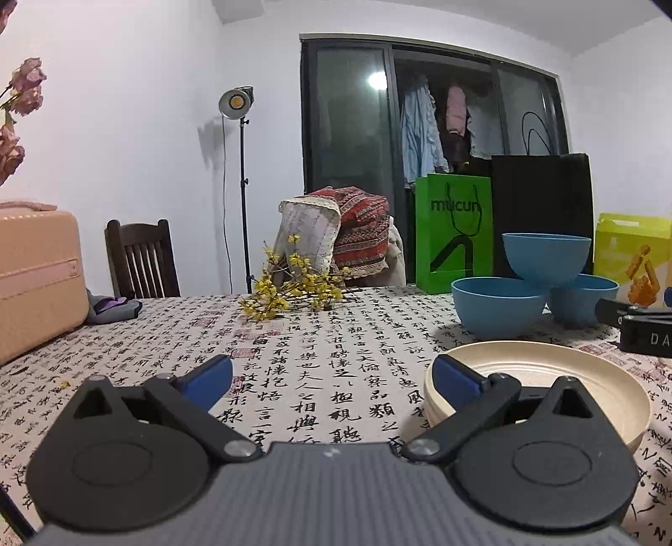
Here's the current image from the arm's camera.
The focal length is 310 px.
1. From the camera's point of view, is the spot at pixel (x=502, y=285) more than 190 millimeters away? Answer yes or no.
Yes.
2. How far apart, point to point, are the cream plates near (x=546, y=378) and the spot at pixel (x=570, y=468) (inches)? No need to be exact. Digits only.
11
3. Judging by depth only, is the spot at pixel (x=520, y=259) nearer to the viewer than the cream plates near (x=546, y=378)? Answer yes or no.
No.
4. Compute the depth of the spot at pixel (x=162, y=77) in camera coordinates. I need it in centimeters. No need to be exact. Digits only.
106
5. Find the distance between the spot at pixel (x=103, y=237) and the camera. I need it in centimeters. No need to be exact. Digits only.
78
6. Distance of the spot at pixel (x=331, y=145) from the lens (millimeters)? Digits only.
2096
